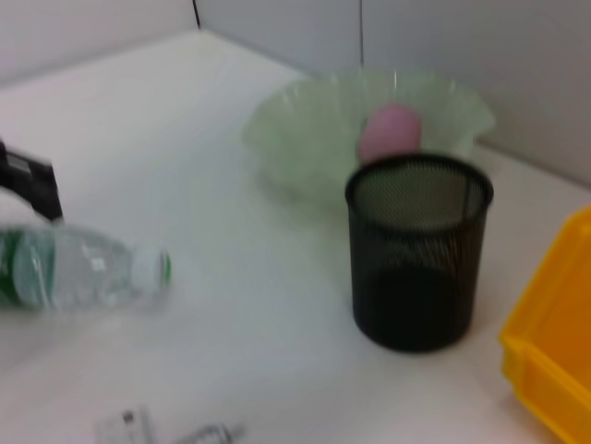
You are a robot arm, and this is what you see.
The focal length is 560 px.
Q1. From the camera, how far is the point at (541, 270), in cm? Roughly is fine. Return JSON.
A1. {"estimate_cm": 28}

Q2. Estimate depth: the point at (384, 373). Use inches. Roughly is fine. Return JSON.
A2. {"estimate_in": 14}

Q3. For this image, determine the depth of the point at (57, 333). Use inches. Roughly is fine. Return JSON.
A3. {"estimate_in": 16}

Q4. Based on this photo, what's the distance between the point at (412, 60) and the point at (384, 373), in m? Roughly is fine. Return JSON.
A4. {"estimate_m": 0.35}

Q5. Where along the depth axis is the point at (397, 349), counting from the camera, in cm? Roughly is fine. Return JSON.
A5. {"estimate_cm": 36}

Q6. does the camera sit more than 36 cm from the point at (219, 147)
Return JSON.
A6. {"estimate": true}

